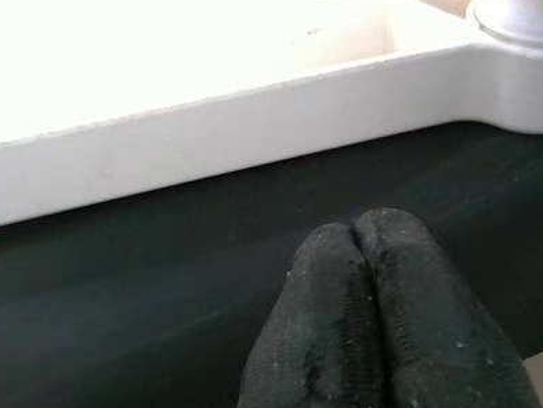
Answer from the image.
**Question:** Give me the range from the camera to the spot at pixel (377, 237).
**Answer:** ~82 mm

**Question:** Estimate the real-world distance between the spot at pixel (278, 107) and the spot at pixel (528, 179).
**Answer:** ~91 mm

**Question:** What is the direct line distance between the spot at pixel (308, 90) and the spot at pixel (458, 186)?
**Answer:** ~62 mm

